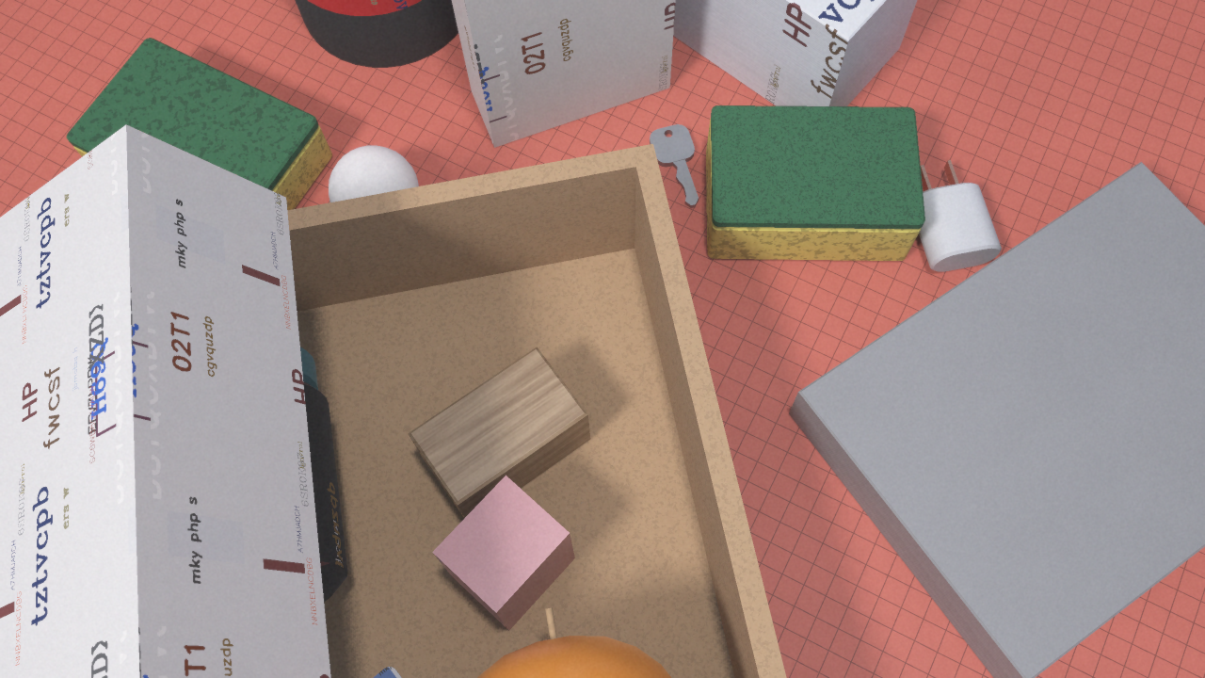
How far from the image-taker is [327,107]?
545 millimetres

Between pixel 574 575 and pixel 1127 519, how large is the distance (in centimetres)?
21.6

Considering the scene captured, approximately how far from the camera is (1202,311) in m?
0.465

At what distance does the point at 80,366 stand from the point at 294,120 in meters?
0.220

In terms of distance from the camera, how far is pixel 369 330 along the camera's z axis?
0.498m

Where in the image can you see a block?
(503,431)

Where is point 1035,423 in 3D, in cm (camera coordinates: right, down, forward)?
(17.2, 3.3, 44.9)

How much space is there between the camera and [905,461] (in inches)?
17.48

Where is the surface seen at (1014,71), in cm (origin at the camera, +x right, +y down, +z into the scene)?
(19.9, -12.9, 54.6)

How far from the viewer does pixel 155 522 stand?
11.27 inches

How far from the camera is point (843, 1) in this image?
0.472 meters

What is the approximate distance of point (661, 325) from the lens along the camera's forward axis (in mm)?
462

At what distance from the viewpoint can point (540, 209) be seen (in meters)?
0.461

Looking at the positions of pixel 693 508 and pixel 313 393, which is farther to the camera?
pixel 693 508

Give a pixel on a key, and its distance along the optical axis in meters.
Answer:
[676, 156], 0.528 meters

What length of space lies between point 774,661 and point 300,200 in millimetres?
303

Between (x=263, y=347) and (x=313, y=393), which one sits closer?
(x=263, y=347)

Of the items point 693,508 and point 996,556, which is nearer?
point 996,556

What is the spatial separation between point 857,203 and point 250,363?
26.3cm
